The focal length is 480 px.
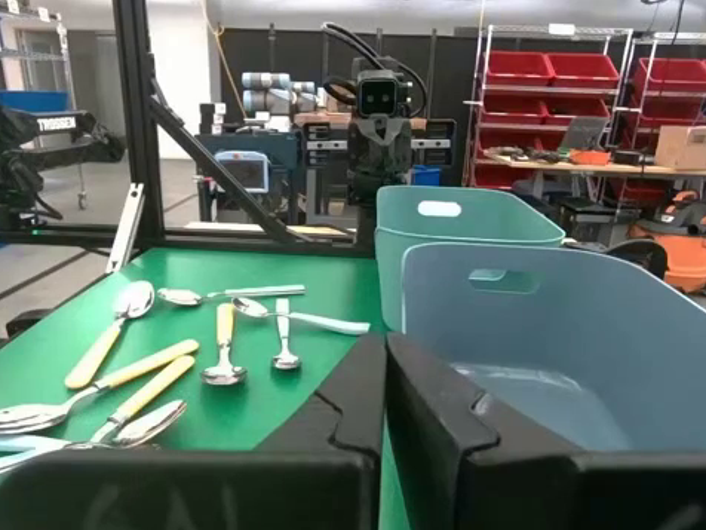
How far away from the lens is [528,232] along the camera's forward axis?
560 mm

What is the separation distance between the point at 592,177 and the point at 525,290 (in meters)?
3.271

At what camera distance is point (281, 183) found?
9.263ft

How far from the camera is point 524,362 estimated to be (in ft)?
1.457

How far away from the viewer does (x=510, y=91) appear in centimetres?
401.0

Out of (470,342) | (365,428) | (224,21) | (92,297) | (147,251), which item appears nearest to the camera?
(365,428)

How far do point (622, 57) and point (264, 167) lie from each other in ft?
10.675

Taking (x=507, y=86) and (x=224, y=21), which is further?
(x=224, y=21)

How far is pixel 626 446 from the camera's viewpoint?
0.346 m

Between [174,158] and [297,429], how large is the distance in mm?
4998

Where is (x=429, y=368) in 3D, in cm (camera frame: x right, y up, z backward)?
(1.3, -1.8, -8.5)

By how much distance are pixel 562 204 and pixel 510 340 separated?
2.795 meters

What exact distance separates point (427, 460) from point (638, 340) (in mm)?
351

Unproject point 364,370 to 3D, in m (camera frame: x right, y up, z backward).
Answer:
(0.002, -0.018, -0.083)

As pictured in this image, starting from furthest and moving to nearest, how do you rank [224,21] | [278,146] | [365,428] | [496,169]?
1. [224,21]
2. [496,169]
3. [278,146]
4. [365,428]

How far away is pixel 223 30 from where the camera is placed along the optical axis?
4281 millimetres

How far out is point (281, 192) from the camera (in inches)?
113.51

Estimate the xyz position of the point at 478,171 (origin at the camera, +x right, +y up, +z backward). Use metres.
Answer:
(1.073, 0.802, -4.191)

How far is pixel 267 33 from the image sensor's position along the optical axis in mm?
4237

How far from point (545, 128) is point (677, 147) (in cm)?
135.4

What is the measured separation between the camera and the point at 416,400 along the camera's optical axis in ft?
0.255

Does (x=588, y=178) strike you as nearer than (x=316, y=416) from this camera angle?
No

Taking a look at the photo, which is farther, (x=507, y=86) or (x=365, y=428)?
(x=507, y=86)
